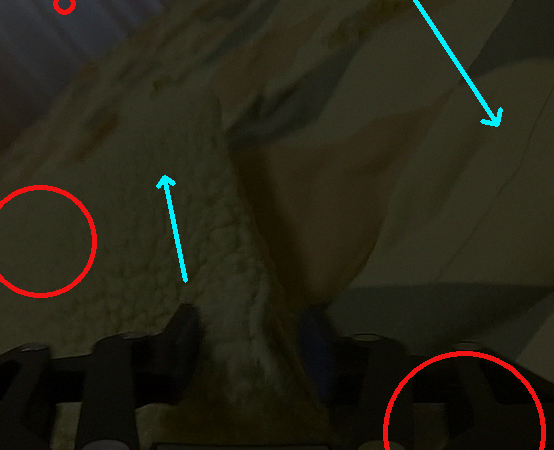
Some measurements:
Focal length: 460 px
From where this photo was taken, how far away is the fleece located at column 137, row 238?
~17.7 cm

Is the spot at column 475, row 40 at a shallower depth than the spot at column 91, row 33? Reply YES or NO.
YES

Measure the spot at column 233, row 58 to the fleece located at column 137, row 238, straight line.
~38.5 cm

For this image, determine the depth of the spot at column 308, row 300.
~21.6 cm

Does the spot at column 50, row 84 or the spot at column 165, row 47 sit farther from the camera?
the spot at column 50, row 84

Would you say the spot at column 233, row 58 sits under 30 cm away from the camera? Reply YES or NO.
NO

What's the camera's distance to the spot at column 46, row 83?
~175.6 cm

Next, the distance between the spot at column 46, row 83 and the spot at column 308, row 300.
~194.3 cm

